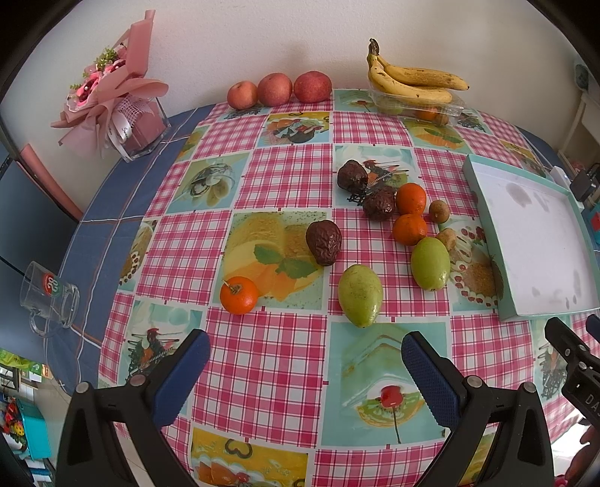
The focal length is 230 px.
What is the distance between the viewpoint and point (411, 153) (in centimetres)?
28.1

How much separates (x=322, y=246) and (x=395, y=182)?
14.3 cm

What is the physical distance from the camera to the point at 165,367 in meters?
0.070

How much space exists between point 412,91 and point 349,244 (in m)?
0.302

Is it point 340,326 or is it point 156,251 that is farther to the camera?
point 156,251

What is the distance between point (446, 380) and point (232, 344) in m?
0.184

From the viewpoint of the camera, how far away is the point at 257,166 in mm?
304

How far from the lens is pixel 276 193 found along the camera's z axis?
0.276m

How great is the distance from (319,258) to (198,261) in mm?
140

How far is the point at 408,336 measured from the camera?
0.095 meters

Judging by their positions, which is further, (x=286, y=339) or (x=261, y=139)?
(x=261, y=139)

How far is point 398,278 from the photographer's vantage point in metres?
0.211

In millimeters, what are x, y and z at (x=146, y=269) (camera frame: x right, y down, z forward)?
(-207, 8, 251)

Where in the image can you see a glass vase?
(145,130)

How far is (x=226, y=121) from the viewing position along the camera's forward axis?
383 millimetres

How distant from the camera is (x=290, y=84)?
362mm

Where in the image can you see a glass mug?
[49,295]

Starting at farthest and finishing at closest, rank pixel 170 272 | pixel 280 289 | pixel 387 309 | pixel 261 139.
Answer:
pixel 261 139, pixel 170 272, pixel 280 289, pixel 387 309

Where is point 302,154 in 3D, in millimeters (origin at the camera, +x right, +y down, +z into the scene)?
(-2, -155, 302)
